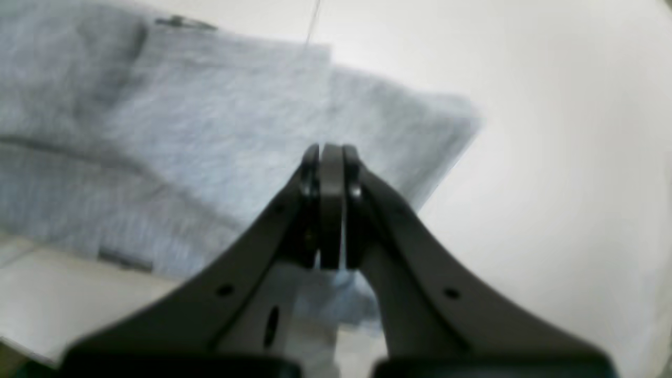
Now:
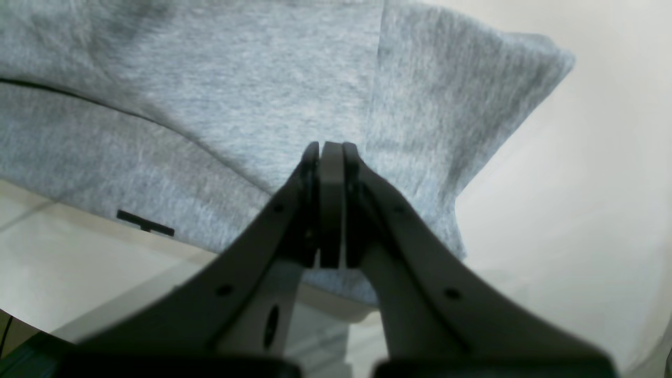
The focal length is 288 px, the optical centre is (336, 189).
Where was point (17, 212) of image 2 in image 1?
[8, 256]
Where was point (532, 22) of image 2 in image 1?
[456, 81]
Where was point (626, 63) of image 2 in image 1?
[537, 112]
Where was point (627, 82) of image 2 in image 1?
[539, 127]
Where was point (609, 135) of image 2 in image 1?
[527, 171]
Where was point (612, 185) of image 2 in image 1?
[533, 213]
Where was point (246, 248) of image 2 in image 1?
on the gripper
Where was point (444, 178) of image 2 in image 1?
hidden
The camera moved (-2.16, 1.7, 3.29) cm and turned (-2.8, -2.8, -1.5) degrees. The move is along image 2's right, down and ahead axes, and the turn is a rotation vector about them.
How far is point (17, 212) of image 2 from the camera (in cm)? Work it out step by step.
Match in image 1: (8, 256)
Lens distortion: too large to triangulate
Depth: about 18.9 cm
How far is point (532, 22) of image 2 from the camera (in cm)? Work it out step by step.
Match in image 1: (456, 81)
Lens distortion: small
Corrected for the turn = (456, 81) rotated by (2.8, 2.8, 1.5) degrees = (479, 66)
Shift in x = 479 - 532 = -53 px
Pixels from centre = 479 - 336 = 143 px
Depth = (focal length * move right - pixels from centre * move ahead) / shift = (288 * (-2.16) - 143 * 3.29) / (-53) = (-622.08 - 470.47) / (-53) = -1092.55 / (-53) = 20.6 cm
